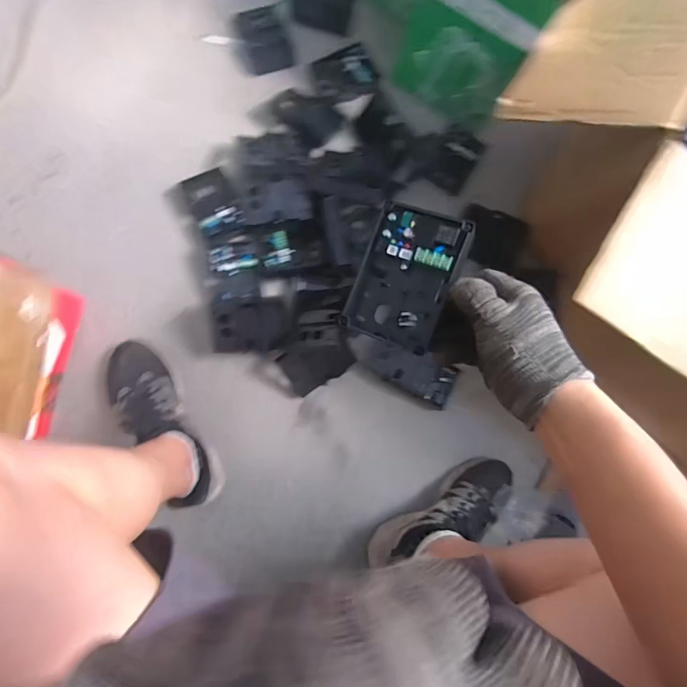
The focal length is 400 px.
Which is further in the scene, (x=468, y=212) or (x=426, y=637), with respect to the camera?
(x=468, y=212)

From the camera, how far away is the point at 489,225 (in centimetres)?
76.1

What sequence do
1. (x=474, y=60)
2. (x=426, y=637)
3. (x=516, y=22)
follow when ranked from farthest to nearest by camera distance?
(x=474, y=60) > (x=516, y=22) > (x=426, y=637)

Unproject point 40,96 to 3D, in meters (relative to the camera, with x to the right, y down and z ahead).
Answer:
(-0.517, -0.421, 0.685)

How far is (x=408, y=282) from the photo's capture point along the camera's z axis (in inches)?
14.60

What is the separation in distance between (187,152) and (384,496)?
722mm

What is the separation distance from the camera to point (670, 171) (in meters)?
0.451

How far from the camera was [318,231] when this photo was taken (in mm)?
714

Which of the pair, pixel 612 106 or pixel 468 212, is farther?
pixel 468 212

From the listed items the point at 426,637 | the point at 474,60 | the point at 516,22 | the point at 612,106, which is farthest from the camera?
the point at 474,60

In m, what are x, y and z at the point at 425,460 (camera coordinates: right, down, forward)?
(0.150, 0.214, 0.720)

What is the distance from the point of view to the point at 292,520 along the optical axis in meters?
0.691

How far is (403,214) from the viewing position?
359 millimetres

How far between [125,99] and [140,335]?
422 mm

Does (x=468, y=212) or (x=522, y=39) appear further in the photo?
(x=468, y=212)

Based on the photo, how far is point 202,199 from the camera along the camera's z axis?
0.716m

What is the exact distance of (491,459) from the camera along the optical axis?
0.717 metres

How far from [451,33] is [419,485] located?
77.1cm

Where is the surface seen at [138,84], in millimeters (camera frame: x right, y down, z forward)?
(-366, -462, 714)

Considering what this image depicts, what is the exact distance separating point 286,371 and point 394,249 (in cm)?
38.3

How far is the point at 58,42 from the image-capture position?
693 mm

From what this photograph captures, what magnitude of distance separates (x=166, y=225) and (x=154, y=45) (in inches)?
12.85

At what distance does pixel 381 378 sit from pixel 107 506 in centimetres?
47.1
